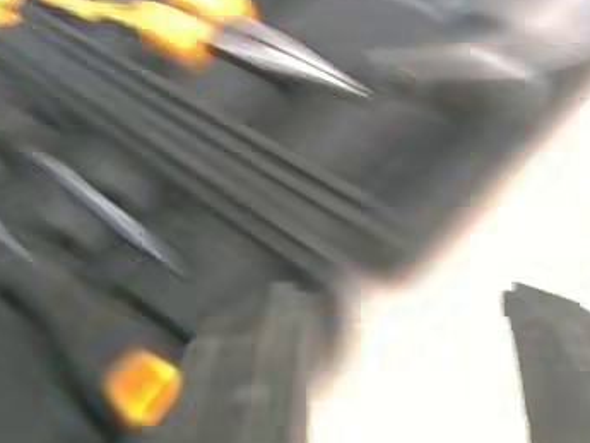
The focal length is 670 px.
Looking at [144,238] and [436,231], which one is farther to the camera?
[144,238]

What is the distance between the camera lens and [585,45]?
8.00 inches

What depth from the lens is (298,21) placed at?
9.90 inches

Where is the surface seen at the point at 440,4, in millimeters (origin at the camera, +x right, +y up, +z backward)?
(52, 78, -237)

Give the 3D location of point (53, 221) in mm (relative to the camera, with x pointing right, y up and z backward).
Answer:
(-75, 0, -221)

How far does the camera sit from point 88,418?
17.1 centimetres

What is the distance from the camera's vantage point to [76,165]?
0.233 m

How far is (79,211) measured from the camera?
8.69 inches

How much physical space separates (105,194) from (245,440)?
169 millimetres

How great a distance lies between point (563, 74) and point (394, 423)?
0.116 meters

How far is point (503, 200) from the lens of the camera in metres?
0.208

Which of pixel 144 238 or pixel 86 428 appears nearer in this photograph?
pixel 86 428

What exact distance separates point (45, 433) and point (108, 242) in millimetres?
60

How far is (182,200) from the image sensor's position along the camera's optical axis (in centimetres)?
21.1

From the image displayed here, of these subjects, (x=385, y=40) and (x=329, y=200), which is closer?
(x=329, y=200)

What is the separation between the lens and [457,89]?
0.675 feet

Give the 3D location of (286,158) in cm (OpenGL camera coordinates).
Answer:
(-0.2, 1.9, -20.3)

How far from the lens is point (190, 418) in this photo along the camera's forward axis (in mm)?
69

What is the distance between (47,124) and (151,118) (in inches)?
1.74

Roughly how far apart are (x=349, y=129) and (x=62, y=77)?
11.7 cm

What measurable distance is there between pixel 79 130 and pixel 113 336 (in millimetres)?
92
